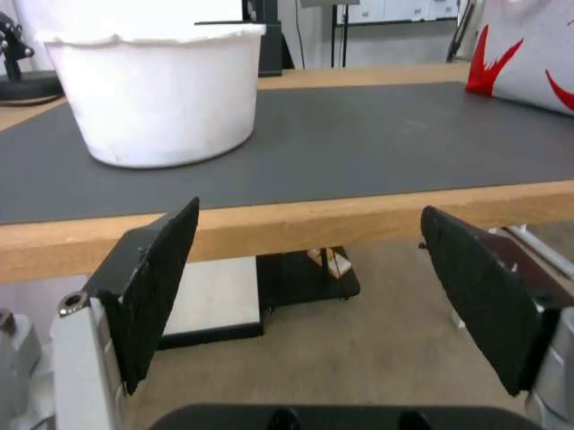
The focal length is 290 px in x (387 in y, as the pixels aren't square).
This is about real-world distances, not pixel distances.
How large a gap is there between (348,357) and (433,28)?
3.040 m

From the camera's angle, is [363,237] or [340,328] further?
[340,328]

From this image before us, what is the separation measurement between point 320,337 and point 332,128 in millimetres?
951

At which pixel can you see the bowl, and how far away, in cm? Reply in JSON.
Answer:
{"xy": [155, 96], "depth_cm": 25.5}

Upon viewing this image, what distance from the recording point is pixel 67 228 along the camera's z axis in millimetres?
225

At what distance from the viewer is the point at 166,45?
23.8cm

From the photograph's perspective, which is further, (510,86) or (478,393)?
(478,393)

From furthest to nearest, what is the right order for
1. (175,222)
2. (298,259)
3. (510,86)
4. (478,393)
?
(298,259) > (478,393) > (510,86) > (175,222)

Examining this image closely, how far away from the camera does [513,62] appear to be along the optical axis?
1.475 ft

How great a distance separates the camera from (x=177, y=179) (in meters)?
0.278

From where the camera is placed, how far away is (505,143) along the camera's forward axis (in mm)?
338

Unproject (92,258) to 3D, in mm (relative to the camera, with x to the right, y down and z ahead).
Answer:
(-148, 24, 220)

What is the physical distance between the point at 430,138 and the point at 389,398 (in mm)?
894

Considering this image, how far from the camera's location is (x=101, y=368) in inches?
2.54

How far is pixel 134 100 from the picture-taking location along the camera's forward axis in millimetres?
254

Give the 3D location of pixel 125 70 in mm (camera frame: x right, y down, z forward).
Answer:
(-135, -92, 241)

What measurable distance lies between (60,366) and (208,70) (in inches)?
9.44

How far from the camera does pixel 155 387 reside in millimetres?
1061
